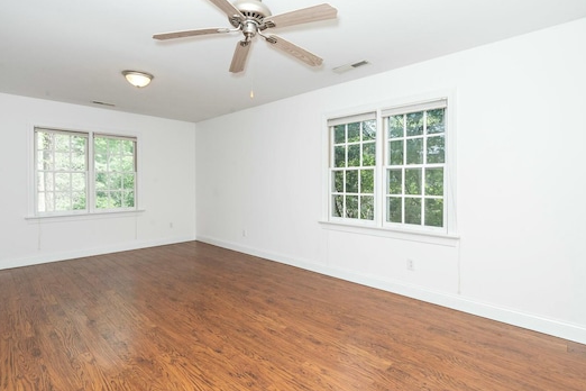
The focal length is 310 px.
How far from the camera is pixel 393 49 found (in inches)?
125

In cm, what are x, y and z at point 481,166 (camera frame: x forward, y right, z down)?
(306, 185, -28)

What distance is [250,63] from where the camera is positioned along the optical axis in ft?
11.5

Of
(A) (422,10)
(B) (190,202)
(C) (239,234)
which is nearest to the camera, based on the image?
(A) (422,10)

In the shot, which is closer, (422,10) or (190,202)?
(422,10)

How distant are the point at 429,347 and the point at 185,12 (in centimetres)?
326

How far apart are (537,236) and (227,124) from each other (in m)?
5.13

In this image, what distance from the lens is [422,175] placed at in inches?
139

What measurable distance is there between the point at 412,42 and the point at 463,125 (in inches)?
38.1

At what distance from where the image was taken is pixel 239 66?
276 centimetres

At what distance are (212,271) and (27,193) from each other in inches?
126

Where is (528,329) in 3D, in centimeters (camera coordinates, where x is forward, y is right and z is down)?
(273, 209, 119)

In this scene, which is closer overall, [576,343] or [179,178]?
[576,343]

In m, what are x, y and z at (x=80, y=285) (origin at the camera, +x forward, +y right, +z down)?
(3.94, -2.68, 1.14)

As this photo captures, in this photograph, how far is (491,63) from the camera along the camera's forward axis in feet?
9.79

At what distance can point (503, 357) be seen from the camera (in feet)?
7.51

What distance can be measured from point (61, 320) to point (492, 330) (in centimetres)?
392

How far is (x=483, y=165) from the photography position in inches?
120

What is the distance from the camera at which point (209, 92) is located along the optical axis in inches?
182

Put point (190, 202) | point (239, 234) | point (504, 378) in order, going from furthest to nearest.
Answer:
point (190, 202) → point (239, 234) → point (504, 378)

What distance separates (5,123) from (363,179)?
5.36 metres

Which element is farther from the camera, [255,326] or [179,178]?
[179,178]

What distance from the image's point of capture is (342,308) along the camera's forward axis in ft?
10.6
